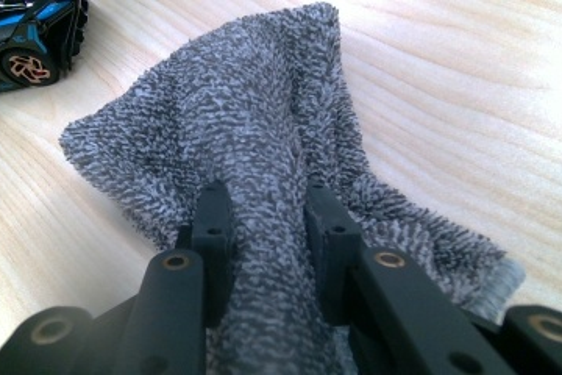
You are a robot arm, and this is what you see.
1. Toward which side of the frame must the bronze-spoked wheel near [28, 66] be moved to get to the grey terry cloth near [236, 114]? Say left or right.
Right.
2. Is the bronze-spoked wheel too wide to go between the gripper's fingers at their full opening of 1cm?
Yes.
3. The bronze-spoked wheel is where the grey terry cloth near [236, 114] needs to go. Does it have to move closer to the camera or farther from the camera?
Farther.
